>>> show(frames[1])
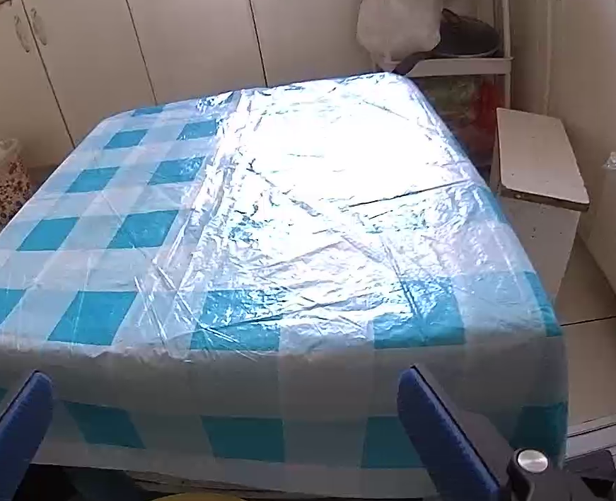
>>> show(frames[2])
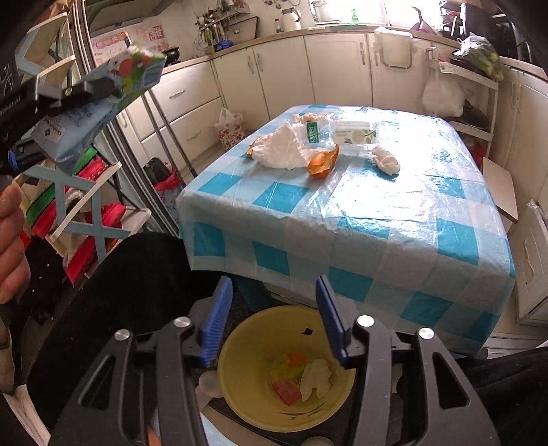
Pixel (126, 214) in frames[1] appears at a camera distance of 39.5 centimeters.
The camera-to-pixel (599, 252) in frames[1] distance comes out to 76.3 centimeters.
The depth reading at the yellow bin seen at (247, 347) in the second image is 35.4 centimeters.
